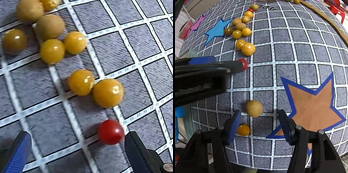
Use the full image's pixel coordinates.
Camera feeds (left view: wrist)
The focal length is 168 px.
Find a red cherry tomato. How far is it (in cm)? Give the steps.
Location: (110, 132)
Opposite edges: (97, 132), (124, 132)
Apparent size = 124 - 97 = 27 px
Real size ≈ 2.1 cm
Distance = focal length × real size / apparent size = 168 × 2.1 / 27 = 13.1 cm
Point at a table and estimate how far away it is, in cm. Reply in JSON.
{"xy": [144, 34], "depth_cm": 16.0}
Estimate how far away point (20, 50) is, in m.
0.13
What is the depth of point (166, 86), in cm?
15.3
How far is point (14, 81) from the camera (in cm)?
13.7
